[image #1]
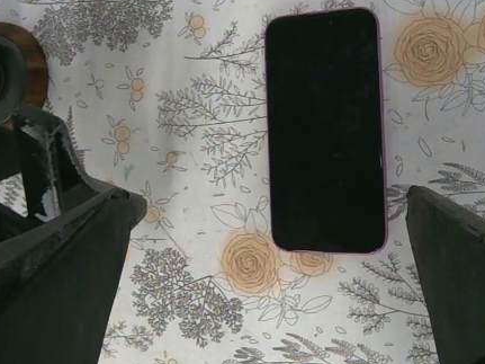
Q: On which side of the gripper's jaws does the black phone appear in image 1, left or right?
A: right
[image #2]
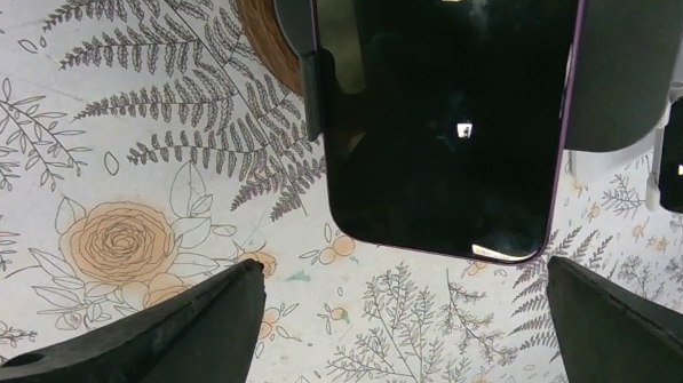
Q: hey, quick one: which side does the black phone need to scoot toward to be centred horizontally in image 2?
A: left
